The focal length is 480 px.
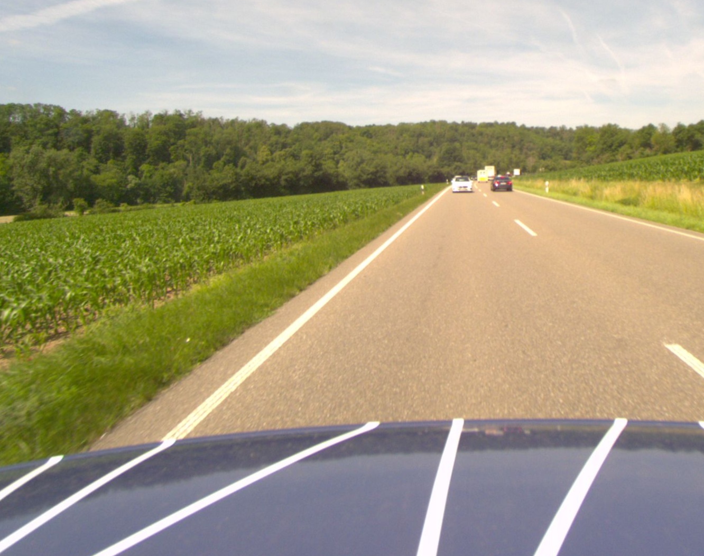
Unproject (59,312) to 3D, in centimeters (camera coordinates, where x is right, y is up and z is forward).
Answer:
(-401, -37, 828)

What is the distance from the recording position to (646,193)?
66.8ft

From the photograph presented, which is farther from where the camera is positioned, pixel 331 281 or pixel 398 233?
pixel 398 233

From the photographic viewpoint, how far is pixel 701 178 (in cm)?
1895

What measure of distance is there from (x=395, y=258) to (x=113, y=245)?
13.1m

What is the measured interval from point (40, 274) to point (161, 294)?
335cm

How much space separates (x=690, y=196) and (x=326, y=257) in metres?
15.5

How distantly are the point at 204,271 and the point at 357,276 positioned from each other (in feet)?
15.8

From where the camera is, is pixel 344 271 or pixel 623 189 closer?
pixel 344 271

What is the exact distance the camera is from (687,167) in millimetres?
21674

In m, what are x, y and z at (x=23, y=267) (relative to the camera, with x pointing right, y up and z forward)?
(-8.24, 0.48, 15.04)

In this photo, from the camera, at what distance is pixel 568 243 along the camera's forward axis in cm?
1048

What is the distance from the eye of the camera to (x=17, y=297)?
9585 mm

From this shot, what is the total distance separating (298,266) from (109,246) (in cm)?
1237

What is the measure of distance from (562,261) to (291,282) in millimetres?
4784

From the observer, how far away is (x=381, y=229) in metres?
14.5

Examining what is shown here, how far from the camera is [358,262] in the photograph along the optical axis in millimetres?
9851

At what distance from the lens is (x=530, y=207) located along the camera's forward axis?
2128cm

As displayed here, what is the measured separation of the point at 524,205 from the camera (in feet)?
76.3

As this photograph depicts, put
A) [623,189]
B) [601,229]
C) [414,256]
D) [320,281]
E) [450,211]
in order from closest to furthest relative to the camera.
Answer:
[320,281]
[414,256]
[601,229]
[450,211]
[623,189]

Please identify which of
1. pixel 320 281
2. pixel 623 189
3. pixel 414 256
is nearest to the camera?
pixel 320 281

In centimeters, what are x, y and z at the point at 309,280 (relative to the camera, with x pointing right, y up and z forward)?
(-55, -2, 806)

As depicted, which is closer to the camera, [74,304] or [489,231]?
[74,304]
